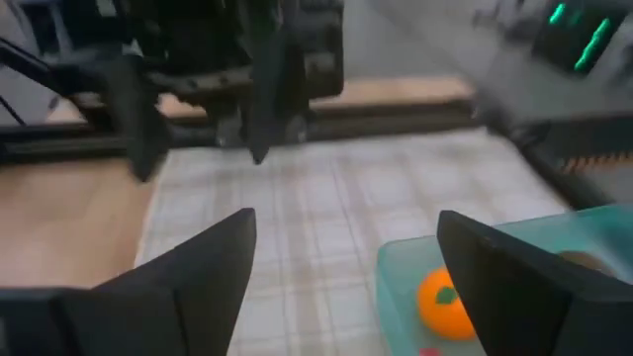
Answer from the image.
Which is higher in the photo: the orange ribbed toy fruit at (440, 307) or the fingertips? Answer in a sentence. In the photo, the fingertips appear higher than the orange ribbed toy fruit at (440, 307).
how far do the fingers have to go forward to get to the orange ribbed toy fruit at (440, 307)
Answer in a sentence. The remaining forward travel before the fingers are even with the orange ribbed toy fruit at (440, 307) is 3.8 in.
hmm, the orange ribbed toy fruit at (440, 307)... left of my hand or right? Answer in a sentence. The orange ribbed toy fruit at (440, 307) lies to the gripper's right.
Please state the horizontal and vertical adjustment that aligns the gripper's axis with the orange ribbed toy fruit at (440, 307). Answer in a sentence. It's 3.4 in right and 4.9 in down in the gripper's frame.
